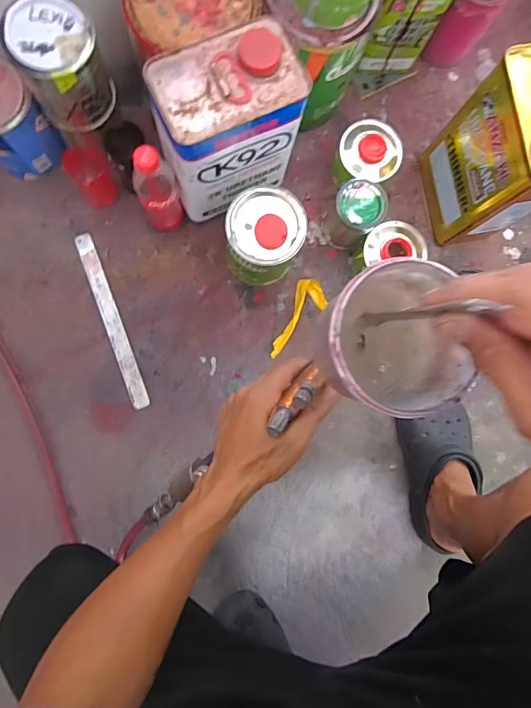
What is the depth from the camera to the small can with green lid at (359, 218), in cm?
70.8
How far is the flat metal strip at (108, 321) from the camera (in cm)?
71.3
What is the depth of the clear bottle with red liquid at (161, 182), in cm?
64.3
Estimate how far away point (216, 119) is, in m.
0.547
